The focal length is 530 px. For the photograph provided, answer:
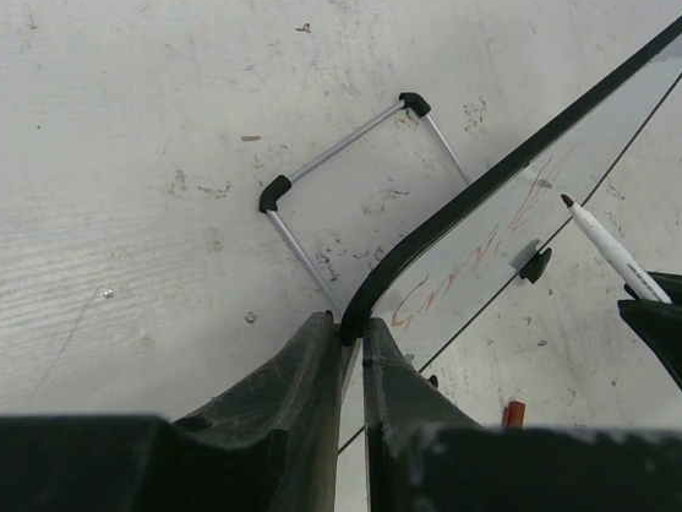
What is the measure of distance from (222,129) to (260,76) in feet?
0.151

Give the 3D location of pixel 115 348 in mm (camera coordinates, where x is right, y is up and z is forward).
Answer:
(-115, -47, 275)

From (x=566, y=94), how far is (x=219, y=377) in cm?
40.0

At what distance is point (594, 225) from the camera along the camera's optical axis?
9.61 inches

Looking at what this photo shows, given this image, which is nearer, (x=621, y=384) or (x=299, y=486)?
(x=299, y=486)

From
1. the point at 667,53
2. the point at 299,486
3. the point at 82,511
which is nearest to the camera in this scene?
the point at 82,511

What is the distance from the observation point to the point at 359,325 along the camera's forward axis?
0.133 meters

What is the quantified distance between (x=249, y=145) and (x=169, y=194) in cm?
5.8

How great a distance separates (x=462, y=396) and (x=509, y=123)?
9.07 inches

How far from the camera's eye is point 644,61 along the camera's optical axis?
19.3 cm

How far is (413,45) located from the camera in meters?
0.405

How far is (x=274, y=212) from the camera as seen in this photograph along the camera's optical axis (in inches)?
12.84

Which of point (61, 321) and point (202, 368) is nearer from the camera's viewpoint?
point (61, 321)

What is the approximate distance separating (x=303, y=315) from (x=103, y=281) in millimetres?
113

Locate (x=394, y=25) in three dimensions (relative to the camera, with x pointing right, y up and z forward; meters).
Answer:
(0.041, 0.173, 0.399)

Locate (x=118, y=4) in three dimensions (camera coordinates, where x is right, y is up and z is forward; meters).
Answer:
(-0.124, 0.141, 0.304)

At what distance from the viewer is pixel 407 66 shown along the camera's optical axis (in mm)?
398

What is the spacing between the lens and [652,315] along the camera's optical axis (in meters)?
0.248

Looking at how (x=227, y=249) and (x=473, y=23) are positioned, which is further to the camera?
(x=473, y=23)

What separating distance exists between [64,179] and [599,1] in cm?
53.4

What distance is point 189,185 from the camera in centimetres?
30.6

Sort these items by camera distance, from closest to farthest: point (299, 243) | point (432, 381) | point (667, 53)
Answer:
point (667, 53), point (299, 243), point (432, 381)

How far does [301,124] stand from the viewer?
34.7cm
